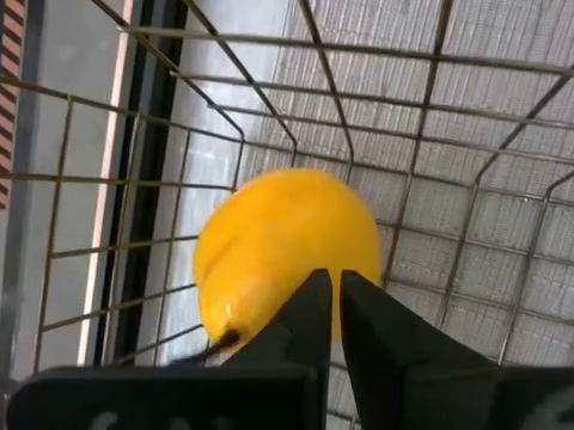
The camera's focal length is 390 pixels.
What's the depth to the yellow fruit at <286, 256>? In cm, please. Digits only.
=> 11.6
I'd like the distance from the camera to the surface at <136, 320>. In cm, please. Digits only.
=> 22.3
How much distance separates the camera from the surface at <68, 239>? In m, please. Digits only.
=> 0.234
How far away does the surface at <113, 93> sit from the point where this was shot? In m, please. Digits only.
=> 0.211
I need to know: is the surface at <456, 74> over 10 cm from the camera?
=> yes
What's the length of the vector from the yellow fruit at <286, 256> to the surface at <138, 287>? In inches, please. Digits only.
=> 5.3
